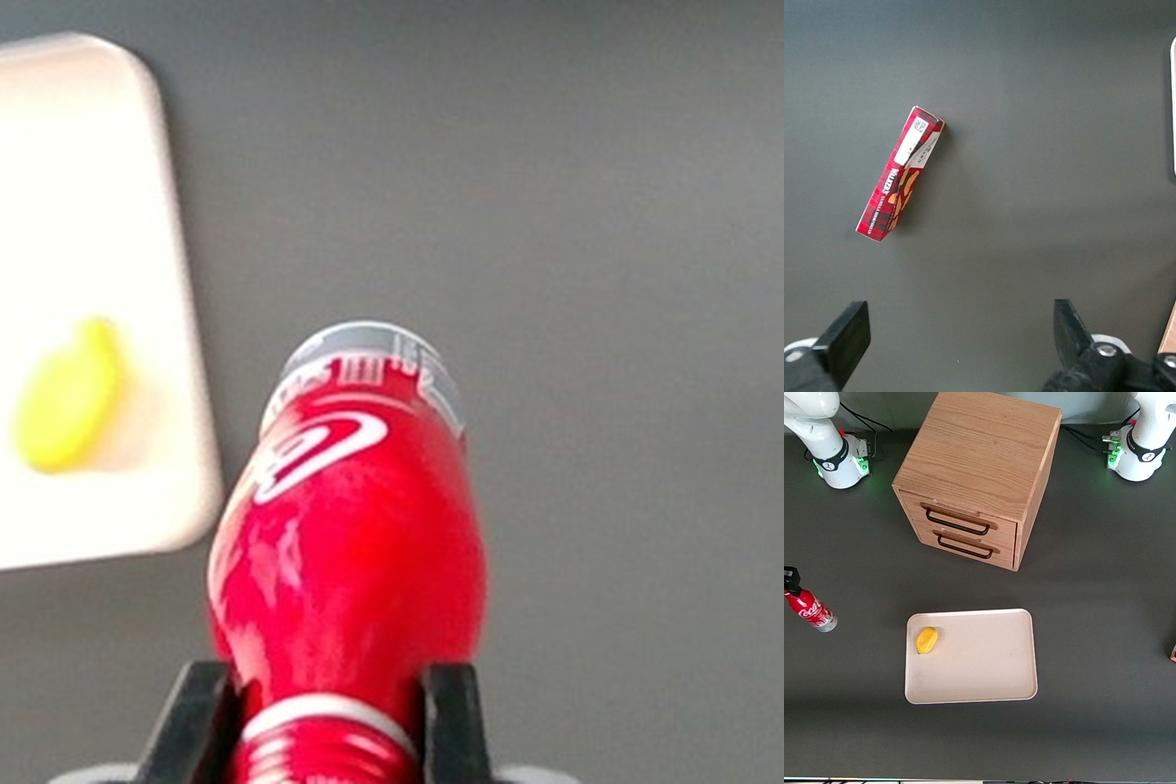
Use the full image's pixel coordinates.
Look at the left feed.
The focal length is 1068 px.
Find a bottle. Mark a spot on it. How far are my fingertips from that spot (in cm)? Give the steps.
Where the fingertips would meet: pixel (315, 723), depth ≈ 15.5 cm
Bottle: pixel (346, 553), depth ≈ 15.7 cm
Forward = object depth − fingertip depth = 15.7 − 15.5 = 0.2 cm
Right of the fingertips ≈ 0.4 cm
Down from the fingertips ≈ -2.5 cm
Straight-line distance = √(forward² + right² + down²) = √(0.2² + 0.4² + (-2.5)²) = 2.5 cm
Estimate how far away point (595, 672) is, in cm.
54.9
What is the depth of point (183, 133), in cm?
54.7
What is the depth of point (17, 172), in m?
0.56
